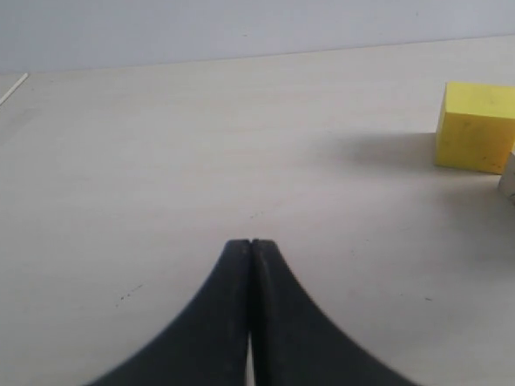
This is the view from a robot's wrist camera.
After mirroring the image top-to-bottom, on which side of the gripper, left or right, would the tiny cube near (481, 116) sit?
Right.
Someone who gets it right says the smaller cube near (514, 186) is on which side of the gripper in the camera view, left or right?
Right.
